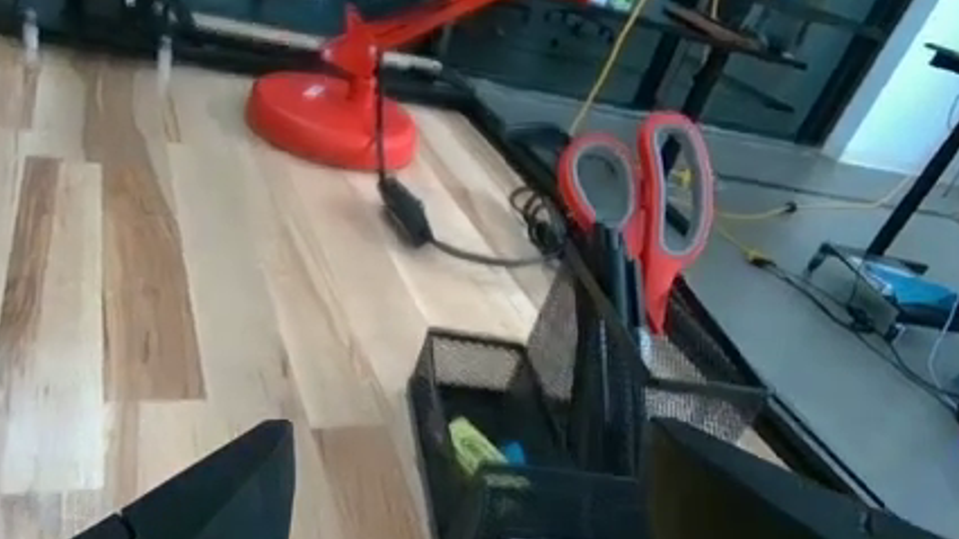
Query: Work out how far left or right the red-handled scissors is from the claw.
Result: 8.4cm right
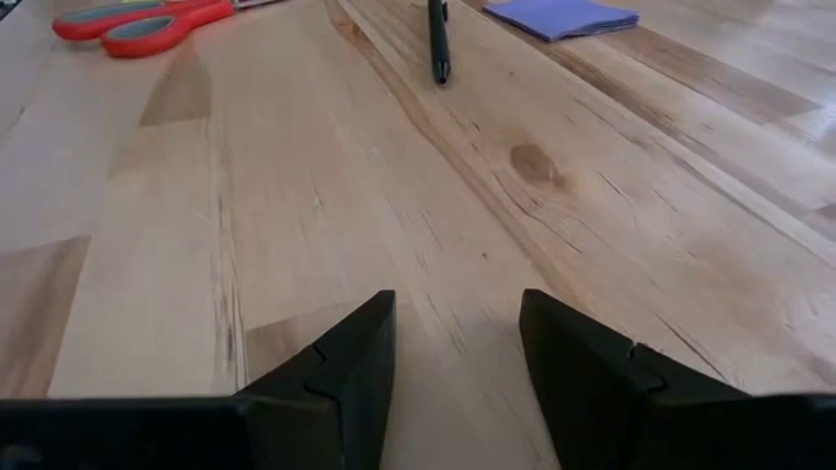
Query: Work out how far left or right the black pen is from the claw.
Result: 0.4cm left
